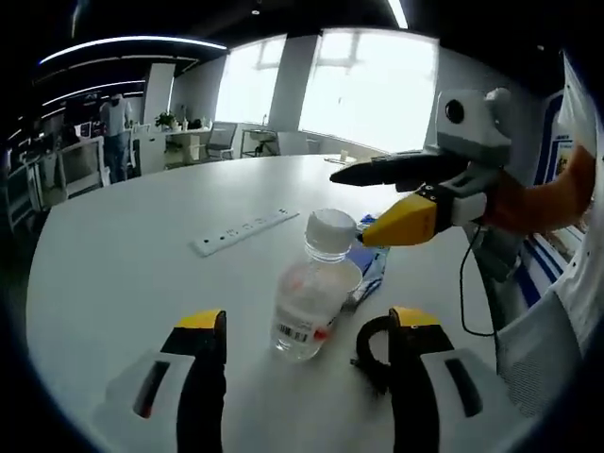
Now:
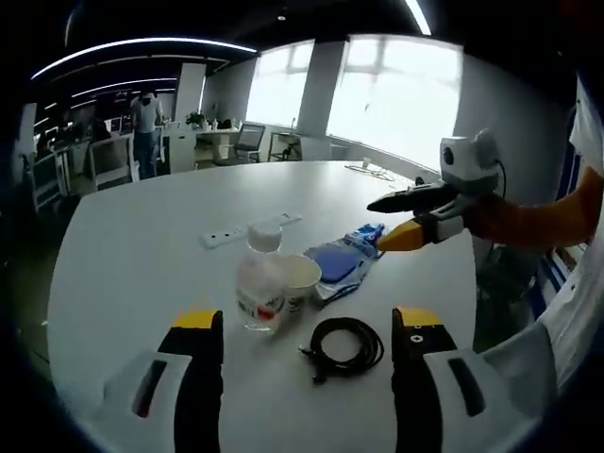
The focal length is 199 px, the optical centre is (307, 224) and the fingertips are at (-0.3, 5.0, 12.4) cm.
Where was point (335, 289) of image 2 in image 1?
[363, 286]
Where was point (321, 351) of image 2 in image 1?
[371, 356]
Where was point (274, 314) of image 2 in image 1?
[327, 331]
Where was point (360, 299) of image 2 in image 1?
[388, 294]
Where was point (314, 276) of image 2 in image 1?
[358, 276]
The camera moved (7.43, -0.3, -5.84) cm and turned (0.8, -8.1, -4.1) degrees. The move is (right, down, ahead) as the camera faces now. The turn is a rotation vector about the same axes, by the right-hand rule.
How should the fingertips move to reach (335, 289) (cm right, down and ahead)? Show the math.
Same point in image 1: (363, 286)
Lens distortion: small
Corrected for the turn = (363, 286) rotated by (-0.8, 8.1, 4.1) degrees = (390, 297)
Shift in x = 390 − 335 = 55 px
Pixels from centre = 390 − 307 = 83 px
Depth = (focal length × move right − pixels from centre × move ahead) / shift = (199 × 7.43 − 83 × (-5.84)) / 55 = (1478.57 − (-484.72)) / 55 = 1963.29 / 55 = 35.7 cm
Right of the camera ≈ 5.2 cm
Down from the camera ≈ 12.1 cm
From the fingertips = (right, down, depth) − fingertips = (5.2, 12.1, 35.7) − (-0.3, 5.0, 12.4) = (5.5, 7.1, 23.3) cm
If I closed now, would that point be between the fingertips? no
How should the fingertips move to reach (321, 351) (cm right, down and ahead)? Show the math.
Same point in image 1: (371, 356)
Lens distortion: too large to triangulate
Estimated depth ≈ 23.1 cm
Right of the camera ≈ 2.0 cm
Down from the camera ≈ 17.3 cm
From the fingertips = (right, down, depth) − fingertips = (2.0, 17.3, 23.1) − (-0.3, 5.0, 12.4) = (2.3, 12.3, 10.7) cm
If I closed now, would that point be between the fingertips? no
